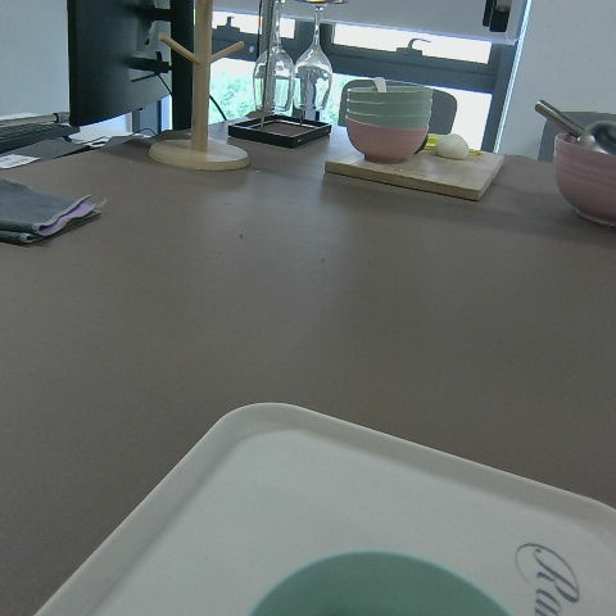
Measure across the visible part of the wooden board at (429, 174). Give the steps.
True span ≈ 25.5 cm
Edge pixels: (330, 172), (494, 176)
Span in pixels = √((494 − 330)² + (176 − 172)²) = 164 px
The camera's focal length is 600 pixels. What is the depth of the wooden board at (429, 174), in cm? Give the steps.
Distance from the camera = focal length × true span ÷ span in pixels = 600 × 25.5 ÷ 164 = 93.3 cm
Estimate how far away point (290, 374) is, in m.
0.381
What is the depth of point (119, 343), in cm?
39.3
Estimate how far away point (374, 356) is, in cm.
41.3
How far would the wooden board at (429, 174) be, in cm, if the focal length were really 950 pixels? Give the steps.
Distance from the camera = focal length × true span ÷ span in pixels = 950 × 25.5 ÷ 164 = 147.7 cm
